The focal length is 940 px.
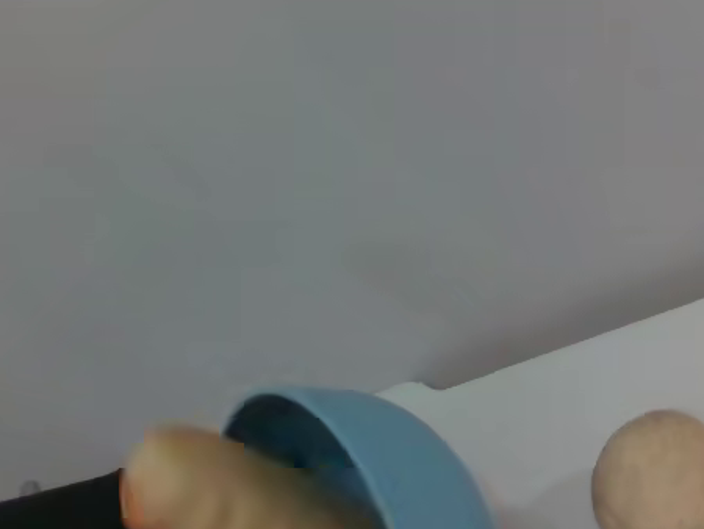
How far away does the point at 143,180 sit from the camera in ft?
2.021

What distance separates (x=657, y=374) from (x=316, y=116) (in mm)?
225

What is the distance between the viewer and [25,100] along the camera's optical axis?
0.597 meters

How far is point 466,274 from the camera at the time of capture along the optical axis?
1.893ft

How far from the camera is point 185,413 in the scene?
0.797m

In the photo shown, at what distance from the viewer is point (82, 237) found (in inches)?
26.64

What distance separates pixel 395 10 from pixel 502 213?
0.437 feet

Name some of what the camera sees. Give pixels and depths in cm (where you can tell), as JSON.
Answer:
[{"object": "small beige ball", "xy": [668, 489], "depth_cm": 36.9}, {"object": "bowl", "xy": [427, 501]}]

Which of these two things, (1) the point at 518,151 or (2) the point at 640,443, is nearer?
(2) the point at 640,443

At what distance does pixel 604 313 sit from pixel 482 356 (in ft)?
0.300

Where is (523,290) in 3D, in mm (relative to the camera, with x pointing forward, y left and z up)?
(570, -102, -15)

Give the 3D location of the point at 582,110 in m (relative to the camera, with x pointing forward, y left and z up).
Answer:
(0.475, -0.114, 0.076)

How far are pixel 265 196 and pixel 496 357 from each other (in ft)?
0.593

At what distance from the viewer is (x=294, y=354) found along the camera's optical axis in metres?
0.692

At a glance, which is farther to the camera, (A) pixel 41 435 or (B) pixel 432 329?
(A) pixel 41 435

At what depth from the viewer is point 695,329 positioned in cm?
47.9

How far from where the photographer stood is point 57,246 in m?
0.692
